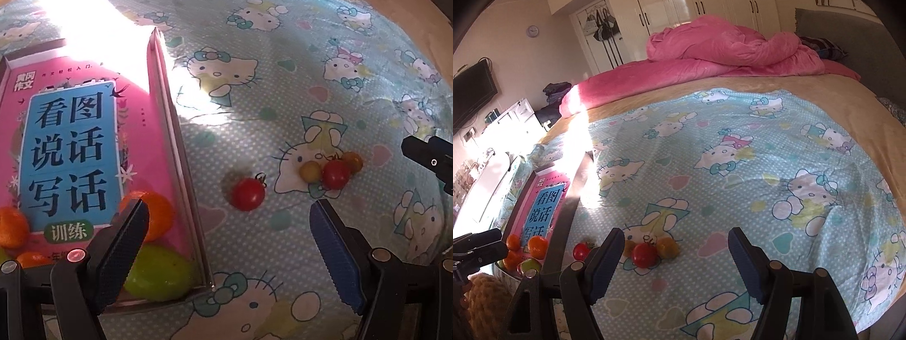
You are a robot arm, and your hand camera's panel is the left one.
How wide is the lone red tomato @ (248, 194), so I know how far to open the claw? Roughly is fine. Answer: 34 mm
